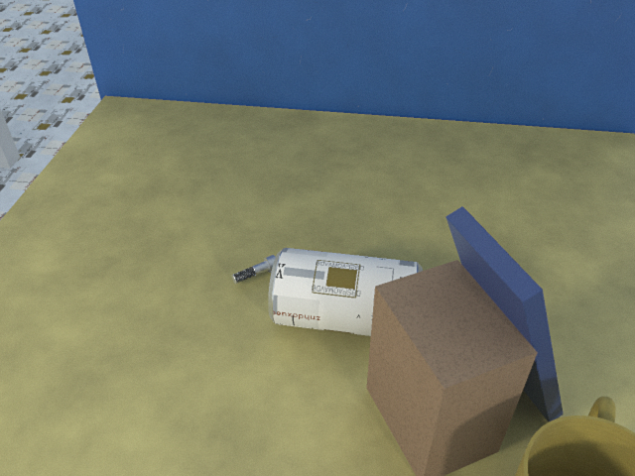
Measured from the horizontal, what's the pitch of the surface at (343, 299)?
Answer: Around 52°
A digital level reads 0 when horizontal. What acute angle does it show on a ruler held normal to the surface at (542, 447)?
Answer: Around 1°
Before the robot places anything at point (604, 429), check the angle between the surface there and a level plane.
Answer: Around 90°
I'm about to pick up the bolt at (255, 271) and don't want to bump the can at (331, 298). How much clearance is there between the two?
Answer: Around 2.3 centimetres
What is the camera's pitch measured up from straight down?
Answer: Around 48°
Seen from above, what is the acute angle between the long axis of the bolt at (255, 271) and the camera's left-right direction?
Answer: Around 31°
